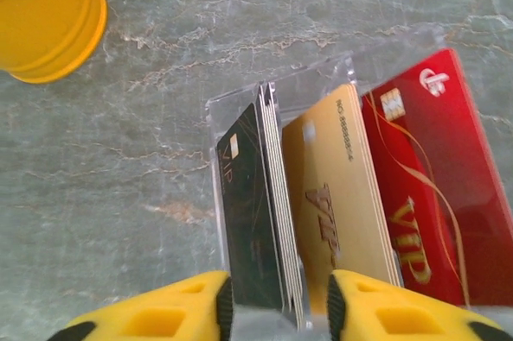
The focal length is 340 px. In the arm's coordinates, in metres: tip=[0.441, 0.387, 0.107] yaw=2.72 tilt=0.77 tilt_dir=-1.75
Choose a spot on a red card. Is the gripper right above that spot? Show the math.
Red card: pixel (440, 196)
Spot straight below the gripper: (297, 280)
Gap right in the image: about 0.050 m
Gap up in the image: about 0.027 m
Image right, in the arm's axes = (cos(yaw), sin(yaw)) = (cos(2.72), sin(2.72)) = (-0.912, 0.409)
Image up, in the arm's axes = (-sin(yaw), cos(yaw)) = (-0.409, -0.912)
Move = gap right * image right + gap up * image up = 0.050 * (-0.912, 0.409) + 0.027 * (-0.409, -0.912) = (-0.057, -0.004) m
Goal = tip + move = (0.441, 0.387) + (-0.057, -0.004) = (0.384, 0.383) m
Distance to move = sqrt((-0.057)^2 + (-0.004)^2) = 0.057 m
Lined up (within 0.02 m)? 0.057 >= 0.02, so no
